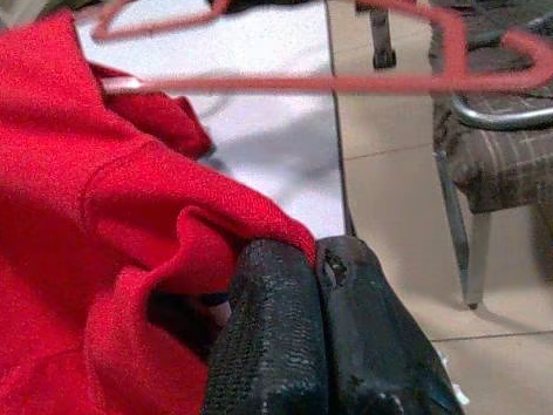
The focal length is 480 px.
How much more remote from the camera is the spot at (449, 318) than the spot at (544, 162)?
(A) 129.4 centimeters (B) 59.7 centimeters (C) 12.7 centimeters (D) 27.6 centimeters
(D) 27.6 centimeters
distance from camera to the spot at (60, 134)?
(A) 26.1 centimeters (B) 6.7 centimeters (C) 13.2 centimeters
(C) 13.2 centimeters
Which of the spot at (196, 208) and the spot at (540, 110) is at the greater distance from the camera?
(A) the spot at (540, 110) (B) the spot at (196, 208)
(A) the spot at (540, 110)
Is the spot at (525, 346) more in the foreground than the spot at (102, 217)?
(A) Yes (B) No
(B) No
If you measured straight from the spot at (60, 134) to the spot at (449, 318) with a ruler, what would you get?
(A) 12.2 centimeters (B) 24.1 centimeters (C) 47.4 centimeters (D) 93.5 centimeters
(D) 93.5 centimeters
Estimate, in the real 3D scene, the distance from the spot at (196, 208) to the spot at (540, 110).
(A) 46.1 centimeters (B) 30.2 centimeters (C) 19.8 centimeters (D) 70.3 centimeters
(D) 70.3 centimeters
